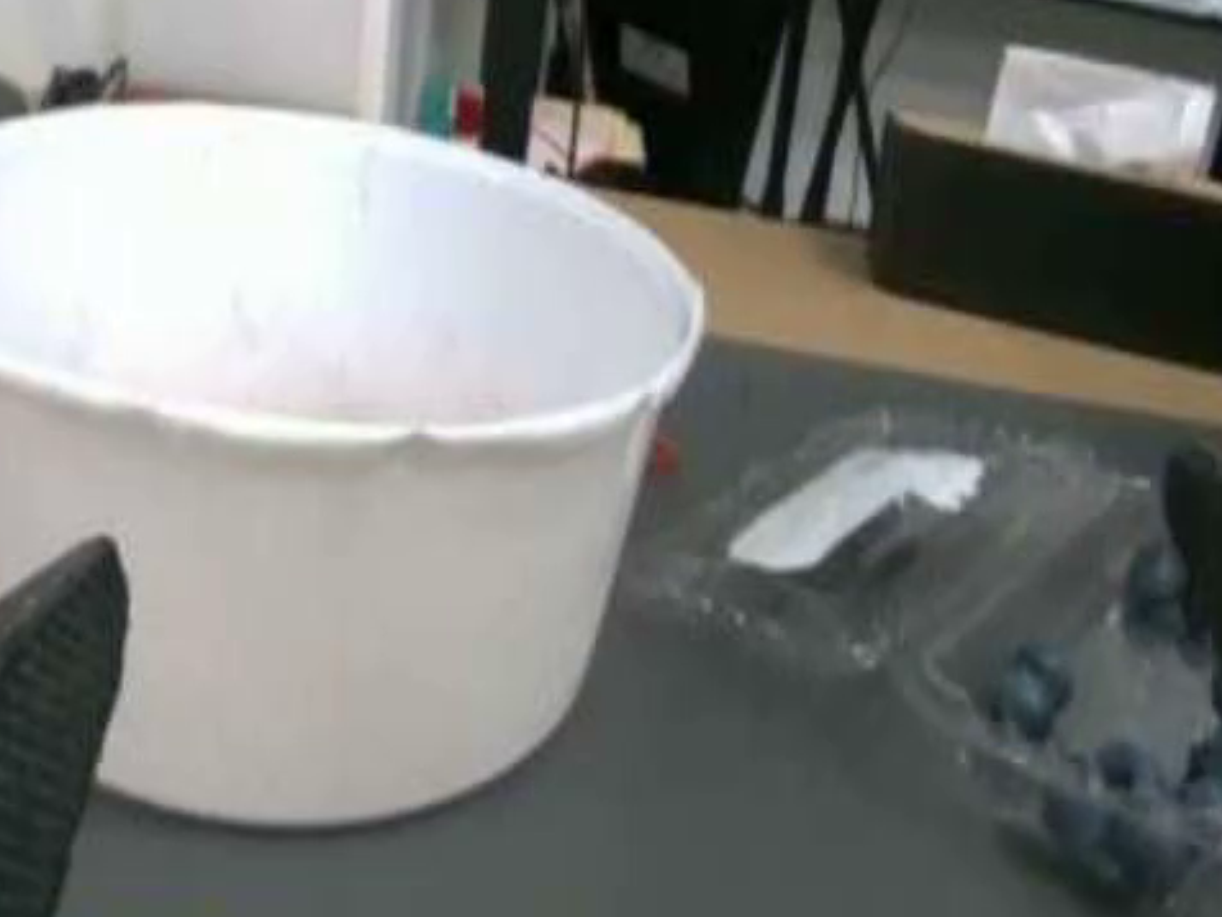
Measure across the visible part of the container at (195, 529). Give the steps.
True size: about 21.8 cm
Edges: (111, 783), (333, 118)
Size in pixels = sqrt((333 - 111)^2 + (783 - 118)^2) = 701 px
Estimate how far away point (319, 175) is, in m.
0.456
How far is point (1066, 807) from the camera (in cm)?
33.8
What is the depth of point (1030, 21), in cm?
268.6
